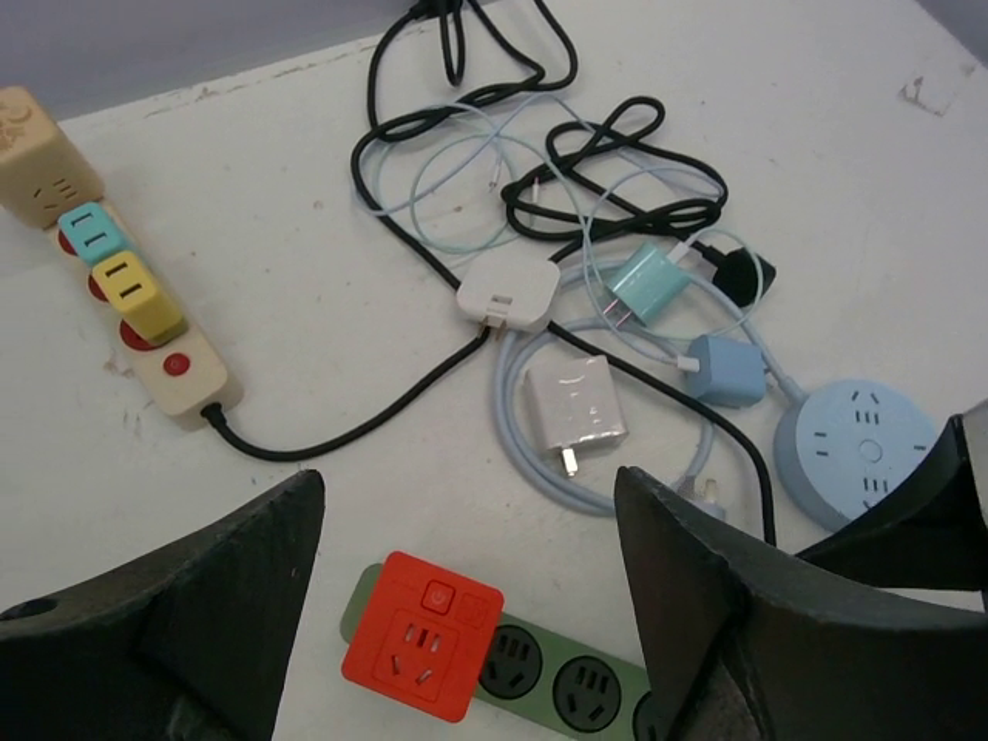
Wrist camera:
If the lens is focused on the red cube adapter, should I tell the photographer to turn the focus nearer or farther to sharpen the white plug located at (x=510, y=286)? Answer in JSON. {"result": "farther"}
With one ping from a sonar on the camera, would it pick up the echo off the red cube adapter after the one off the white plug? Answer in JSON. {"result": "no"}
